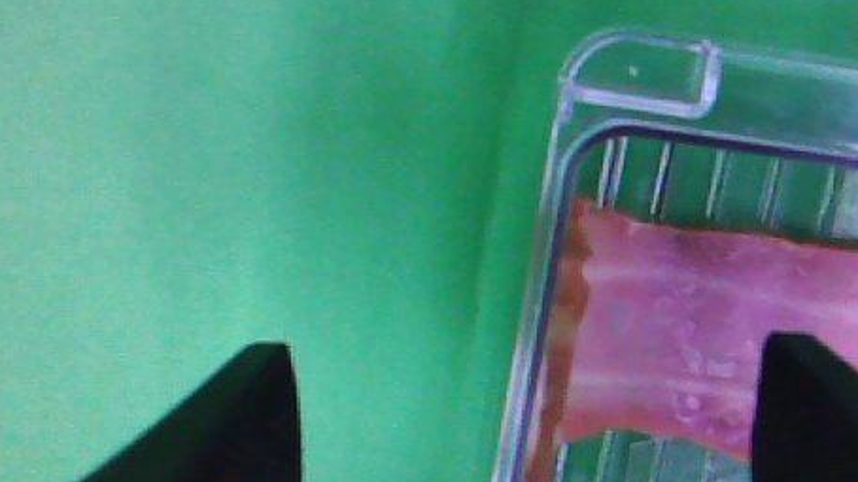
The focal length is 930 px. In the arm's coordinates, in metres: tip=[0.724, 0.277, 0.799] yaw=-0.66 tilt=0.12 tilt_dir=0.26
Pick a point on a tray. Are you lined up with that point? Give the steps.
Tray: at (675, 129)
Going straight down, the gripper lands at: (493, 229)
Error right in the picture ≈ 0.023 m
Error up in the picture ≈ 0.032 m
Picture right, in the arm's axes = (cos(yaw), sin(yaw)) = (cos(-0.66), sin(-0.66)) = (0.790, -0.613)
Picture up, in the arm's axes = (-sin(yaw), cos(yaw)) = (0.613, 0.790)
Move = error right × picture right + error up × picture up = 0.023 × (0.790, -0.613) + 0.032 × (0.613, 0.790) = (0.038, 0.011) m
Target = tip + move = (0.724, 0.277) + (0.038, 0.011) = (0.762, 0.288) m
Length of the move = √(0.038² + 0.011²) = 0.040 m
Lined up (within 0.02 m)? 0.040 ≥ 0.02, so no
